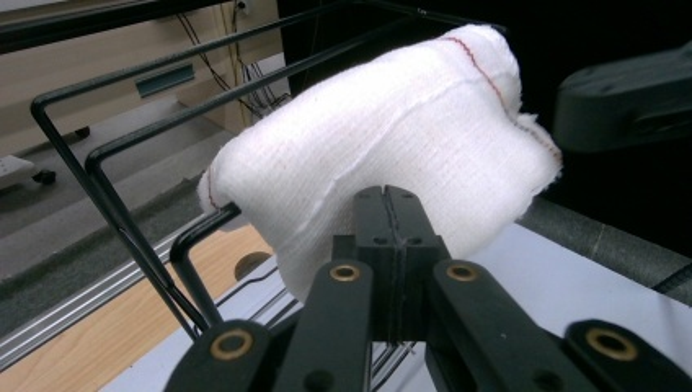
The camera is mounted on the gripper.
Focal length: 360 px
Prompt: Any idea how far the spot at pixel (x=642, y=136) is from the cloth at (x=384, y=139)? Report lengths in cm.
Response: ~9.0 cm.

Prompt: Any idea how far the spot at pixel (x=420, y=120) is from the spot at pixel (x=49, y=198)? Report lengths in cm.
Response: ~169.0 cm.

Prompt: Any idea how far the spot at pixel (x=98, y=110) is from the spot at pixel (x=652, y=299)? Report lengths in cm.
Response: ~142.4 cm.

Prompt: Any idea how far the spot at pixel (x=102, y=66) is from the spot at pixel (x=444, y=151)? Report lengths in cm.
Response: ~131.7 cm.

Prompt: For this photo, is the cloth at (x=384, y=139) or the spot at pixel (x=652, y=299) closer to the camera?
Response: The cloth at (x=384, y=139).

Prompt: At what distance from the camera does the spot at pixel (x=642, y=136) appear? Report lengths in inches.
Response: ~4.8 in.

